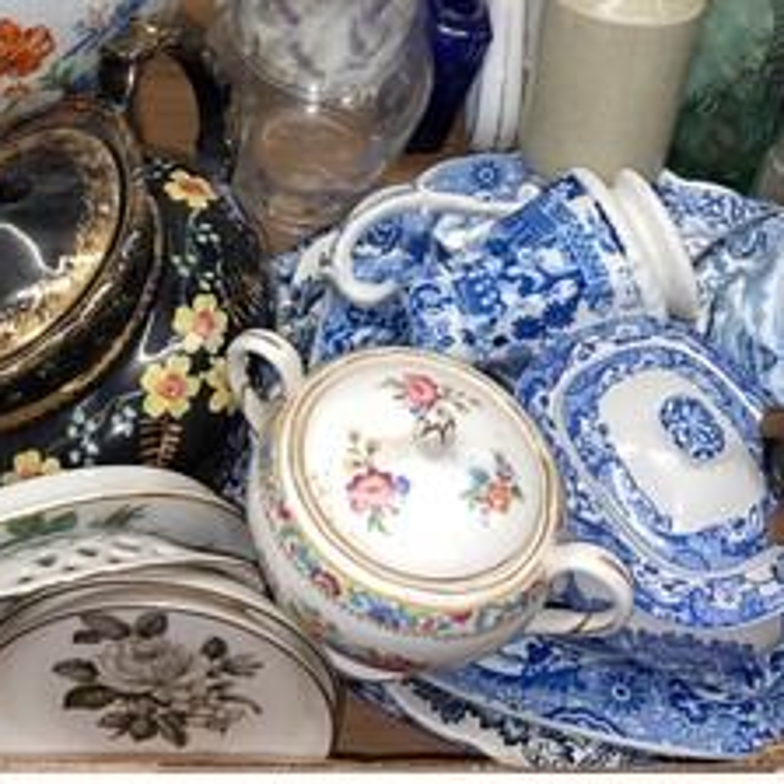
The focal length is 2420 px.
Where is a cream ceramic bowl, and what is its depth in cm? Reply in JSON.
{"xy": [411, 509], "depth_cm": 72.2}
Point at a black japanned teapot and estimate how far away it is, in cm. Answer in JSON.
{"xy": [57, 306], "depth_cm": 74.1}
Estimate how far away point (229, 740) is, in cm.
79.8
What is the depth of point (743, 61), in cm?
91.7
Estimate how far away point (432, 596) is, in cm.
70.9
